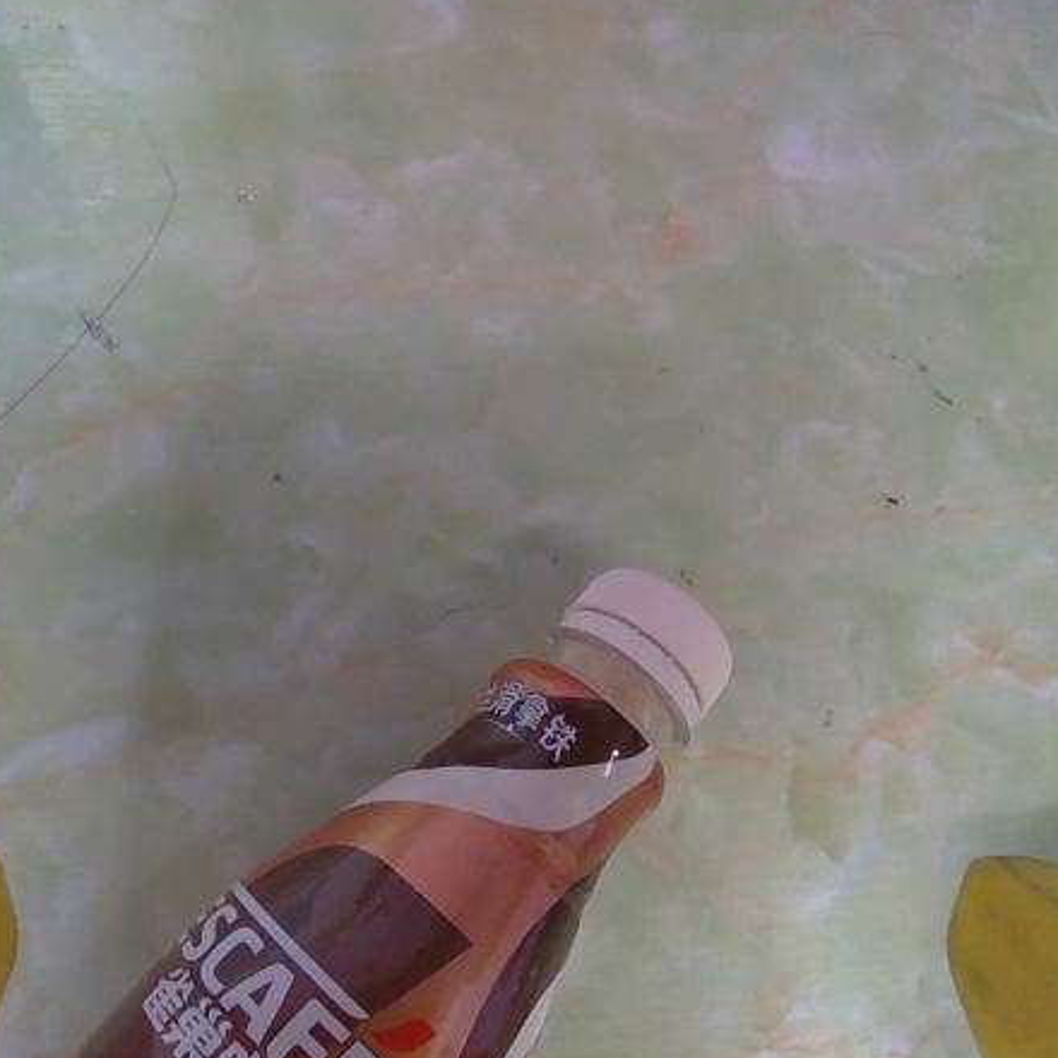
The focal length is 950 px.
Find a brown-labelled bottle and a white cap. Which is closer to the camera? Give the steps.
Brown-labelled bottle: pixel (364, 982), depth ≈ 13.0 cm
White cap: pixel (631, 609), depth ≈ 17.2 cm
Compare the depths: 13.0 < 17.2
Closer to the camera: brown-labelled bottle
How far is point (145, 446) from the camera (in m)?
0.20
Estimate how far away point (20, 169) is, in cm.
20.9
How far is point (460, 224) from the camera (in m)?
0.22
